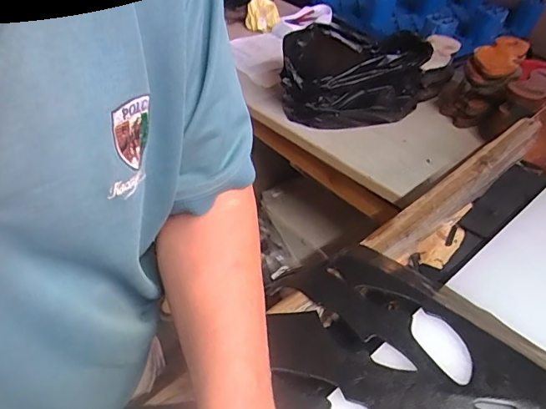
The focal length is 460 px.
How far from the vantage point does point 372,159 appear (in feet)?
3.513

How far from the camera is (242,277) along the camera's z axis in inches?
13.13

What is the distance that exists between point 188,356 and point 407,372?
6.85 inches

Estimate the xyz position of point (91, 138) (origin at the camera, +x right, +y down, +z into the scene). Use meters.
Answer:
(-0.087, -0.032, 0.223)

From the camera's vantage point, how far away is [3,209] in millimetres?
197

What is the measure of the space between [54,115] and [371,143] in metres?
0.976

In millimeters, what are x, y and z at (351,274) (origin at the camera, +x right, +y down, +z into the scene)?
(77, 68, 456)

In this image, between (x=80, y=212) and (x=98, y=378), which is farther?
(x=98, y=378)

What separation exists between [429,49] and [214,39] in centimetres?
94.4

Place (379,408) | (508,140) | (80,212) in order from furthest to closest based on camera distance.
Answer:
(508,140) > (379,408) > (80,212)

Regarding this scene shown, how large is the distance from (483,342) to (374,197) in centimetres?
63.7

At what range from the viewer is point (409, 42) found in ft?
3.737

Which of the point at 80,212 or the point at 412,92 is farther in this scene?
the point at 412,92

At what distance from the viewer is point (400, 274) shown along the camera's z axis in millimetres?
464

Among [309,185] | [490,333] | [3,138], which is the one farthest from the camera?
[309,185]

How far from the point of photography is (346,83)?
3.457ft

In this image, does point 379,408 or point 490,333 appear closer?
point 379,408

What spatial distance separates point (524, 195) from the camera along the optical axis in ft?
2.140

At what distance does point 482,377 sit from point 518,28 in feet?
7.220

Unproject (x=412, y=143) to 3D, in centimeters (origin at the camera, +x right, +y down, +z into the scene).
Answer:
(33.5, -14.8, 111.9)

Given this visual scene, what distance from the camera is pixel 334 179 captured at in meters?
1.122

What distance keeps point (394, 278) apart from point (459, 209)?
20.7 centimetres

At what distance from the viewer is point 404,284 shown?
0.447 meters
